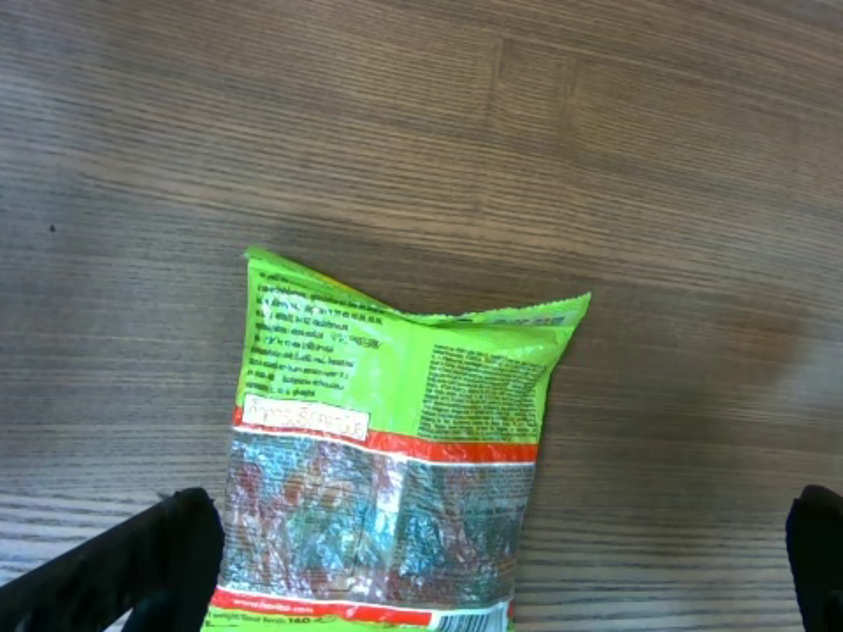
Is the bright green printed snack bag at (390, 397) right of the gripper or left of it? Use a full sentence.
For alignment with the bright green printed snack bag at (390, 397), the direction of travel is left.
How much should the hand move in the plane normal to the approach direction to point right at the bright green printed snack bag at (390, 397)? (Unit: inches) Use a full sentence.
To center the bright green printed snack bag at (390, 397) on the tool axis, the gripper moves 1.8 inches to the left and 2.3 inches down.
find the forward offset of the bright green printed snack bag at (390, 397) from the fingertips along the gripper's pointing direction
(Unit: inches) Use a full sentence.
The gripper's remaining advance to be level with the bright green printed snack bag at (390, 397) is 4.7 inches.
